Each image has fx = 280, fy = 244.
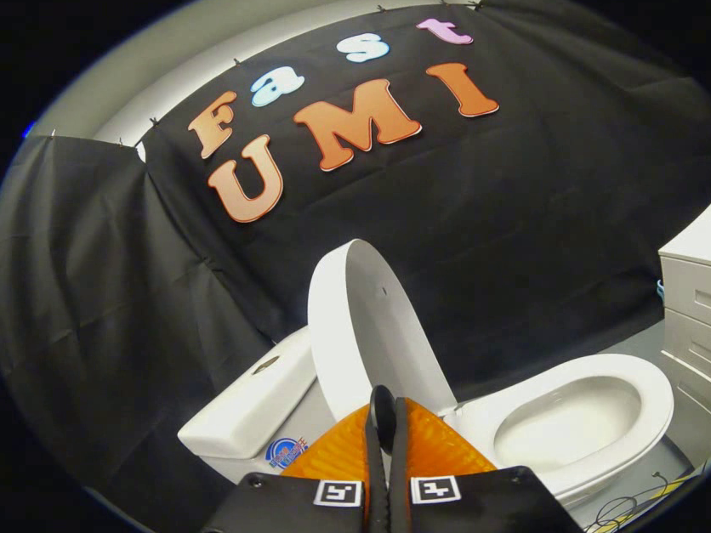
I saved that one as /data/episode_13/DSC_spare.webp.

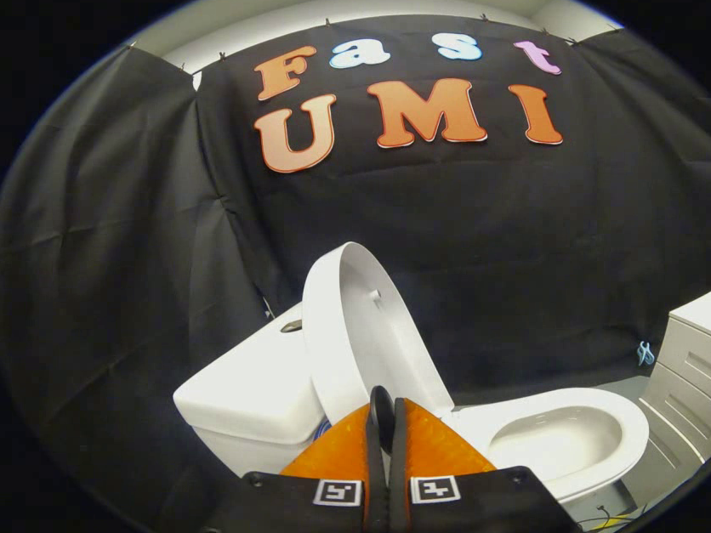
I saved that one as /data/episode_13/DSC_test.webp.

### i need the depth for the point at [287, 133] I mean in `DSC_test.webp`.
about 89.6cm

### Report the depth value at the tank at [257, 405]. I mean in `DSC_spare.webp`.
about 27.5cm

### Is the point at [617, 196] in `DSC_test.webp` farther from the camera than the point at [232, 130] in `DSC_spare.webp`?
no

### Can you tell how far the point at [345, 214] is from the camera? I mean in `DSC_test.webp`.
about 92.4cm

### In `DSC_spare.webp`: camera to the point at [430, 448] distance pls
about 8.5cm

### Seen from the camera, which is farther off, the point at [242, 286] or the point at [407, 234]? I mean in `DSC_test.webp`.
the point at [242, 286]

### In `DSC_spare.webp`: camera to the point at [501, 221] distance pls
about 81.6cm

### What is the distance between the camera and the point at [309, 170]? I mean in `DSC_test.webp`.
about 92.0cm

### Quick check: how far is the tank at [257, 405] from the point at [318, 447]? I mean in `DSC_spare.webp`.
about 23.3cm

